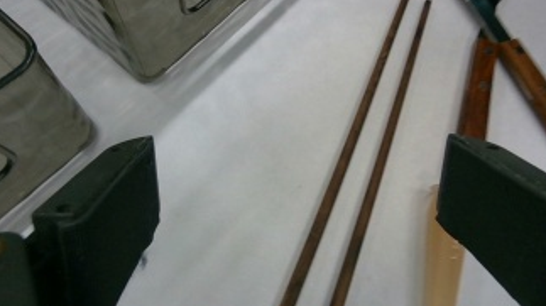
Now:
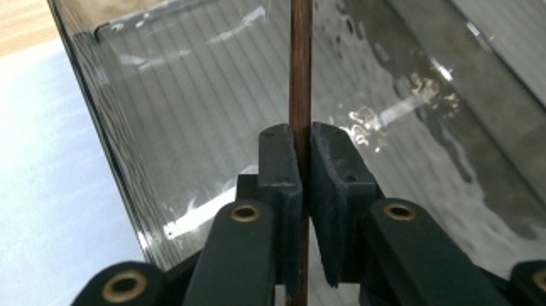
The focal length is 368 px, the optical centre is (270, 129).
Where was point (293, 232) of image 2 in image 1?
on the gripper
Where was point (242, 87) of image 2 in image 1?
out of view
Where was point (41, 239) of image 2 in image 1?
out of view
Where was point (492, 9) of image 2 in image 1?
out of view
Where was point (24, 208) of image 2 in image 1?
out of view
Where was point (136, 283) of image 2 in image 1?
on the gripper
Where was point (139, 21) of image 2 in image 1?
out of view
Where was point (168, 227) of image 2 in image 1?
out of view
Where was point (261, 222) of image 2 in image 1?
on the gripper
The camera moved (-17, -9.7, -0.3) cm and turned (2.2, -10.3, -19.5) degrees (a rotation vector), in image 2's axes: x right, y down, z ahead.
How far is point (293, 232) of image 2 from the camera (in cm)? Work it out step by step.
Same point in image 1: it moves with the camera, so can't triangulate
Depth ≈ 7.5 cm
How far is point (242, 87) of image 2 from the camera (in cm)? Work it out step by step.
Same point in image 1: out of view, so can't triangulate
Depth ≈ 24.6 cm
